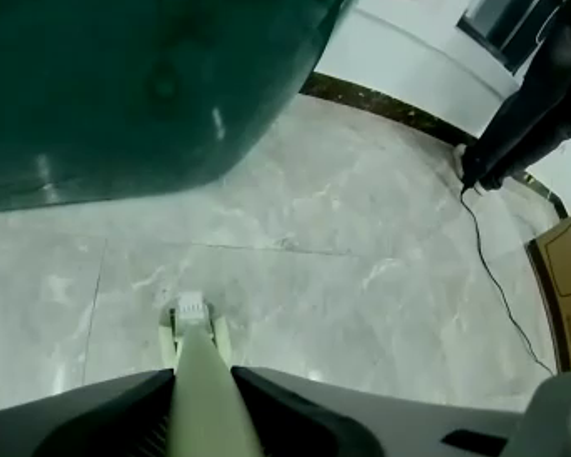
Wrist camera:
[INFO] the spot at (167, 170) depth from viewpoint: 0.41 metres
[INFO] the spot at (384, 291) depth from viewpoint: 0.60 metres
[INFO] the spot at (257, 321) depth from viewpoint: 0.45 metres
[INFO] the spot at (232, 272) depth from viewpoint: 0.47 metres
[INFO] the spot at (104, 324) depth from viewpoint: 0.34 metres
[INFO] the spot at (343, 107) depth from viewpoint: 0.92 metres
